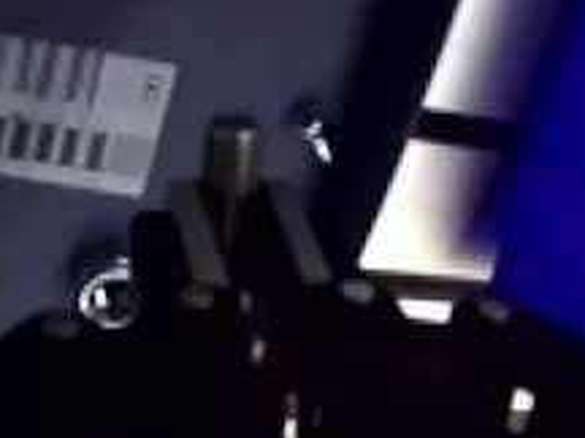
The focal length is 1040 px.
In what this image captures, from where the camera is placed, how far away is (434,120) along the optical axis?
0.28m

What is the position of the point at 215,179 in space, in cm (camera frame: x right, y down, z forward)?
(-1.3, -0.7, 17.4)

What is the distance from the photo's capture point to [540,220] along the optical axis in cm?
26.4

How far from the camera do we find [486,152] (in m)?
0.28

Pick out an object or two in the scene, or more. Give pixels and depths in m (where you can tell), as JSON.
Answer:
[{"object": "white barcode label", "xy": [55, 109], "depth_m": 0.233}, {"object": "nut", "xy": [104, 304]}]

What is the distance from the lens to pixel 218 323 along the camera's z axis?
0.14m

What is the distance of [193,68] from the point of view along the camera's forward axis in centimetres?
23.6

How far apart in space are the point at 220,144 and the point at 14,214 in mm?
93

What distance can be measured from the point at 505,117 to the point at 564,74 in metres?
0.02

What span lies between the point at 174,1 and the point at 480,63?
84 millimetres

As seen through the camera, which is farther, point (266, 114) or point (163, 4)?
point (266, 114)

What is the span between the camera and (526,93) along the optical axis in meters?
0.27

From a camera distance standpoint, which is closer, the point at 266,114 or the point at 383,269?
the point at 266,114

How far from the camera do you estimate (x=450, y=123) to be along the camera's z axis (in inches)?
10.87

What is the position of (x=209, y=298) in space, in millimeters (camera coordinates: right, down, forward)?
(-11, 11, 139)

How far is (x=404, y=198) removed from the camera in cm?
28.1

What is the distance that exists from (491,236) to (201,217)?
0.491 feet

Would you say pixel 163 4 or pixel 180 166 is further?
pixel 180 166
